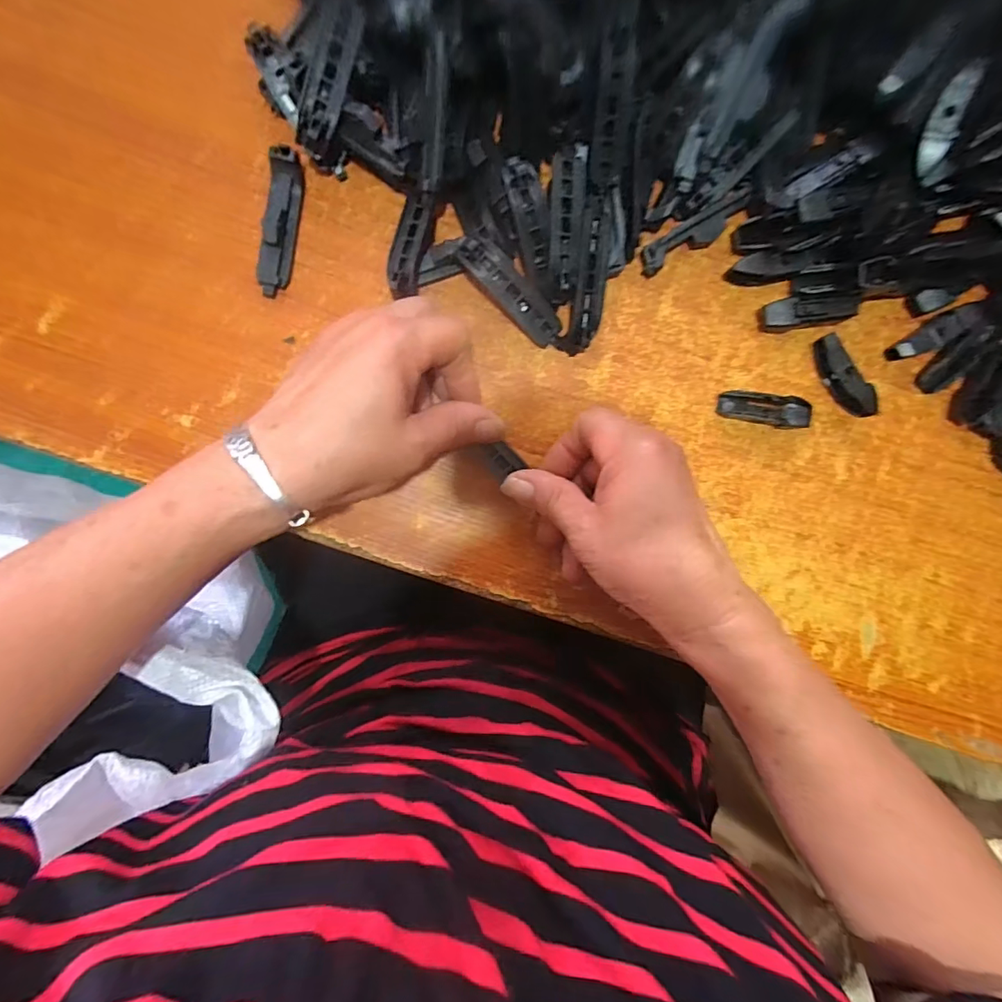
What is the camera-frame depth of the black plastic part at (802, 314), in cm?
29.9
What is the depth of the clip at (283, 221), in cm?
28.6
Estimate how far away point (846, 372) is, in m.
0.294
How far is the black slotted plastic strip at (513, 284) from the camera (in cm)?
28.8
